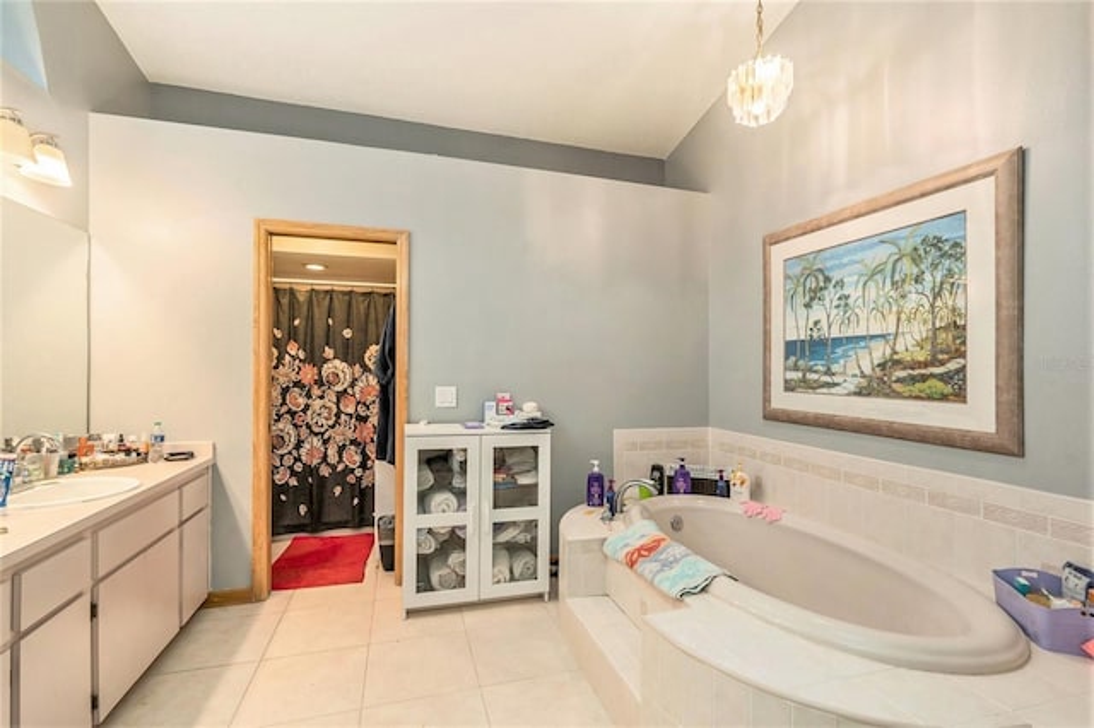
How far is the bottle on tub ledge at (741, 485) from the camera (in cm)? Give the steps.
Edge pixels: (741, 463), (741, 502)
Physical size: about 21.5 cm
Size in the image = 502 - 463 = 39 px
Focal length: about 450 px
Depth = focal length * physical size / size in the image = 450 * 21.5 / 39 = 248.1 cm
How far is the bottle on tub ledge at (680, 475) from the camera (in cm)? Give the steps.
Edge pixels: (681, 457), (681, 494)
Physical size: about 21.9 cm
Size in the image = 494 - 457 = 37 px
Depth = focal length * physical size / size in the image = 450 * 21.9 / 37 = 266.4 cm
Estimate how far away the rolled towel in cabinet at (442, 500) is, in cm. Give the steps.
Edge pixels: (424, 503), (459, 501)
Physical size: about 18.7 cm
Size in the image = sqrt((459 - 424)^2 + (503 - 501)^2) = 35 px
Depth = focal length * physical size / size in the image = 450 * 18.7 / 35 = 240.4 cm
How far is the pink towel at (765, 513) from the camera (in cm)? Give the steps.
Edge pixels: (740, 505), (783, 516)
Physical size: about 22.8 cm
Size in the image = sqrt((783 - 740)^2 + (516 - 505)^2) = 44 px
Depth = focal length * physical size / size in the image = 450 * 22.8 / 44 = 233.2 cm
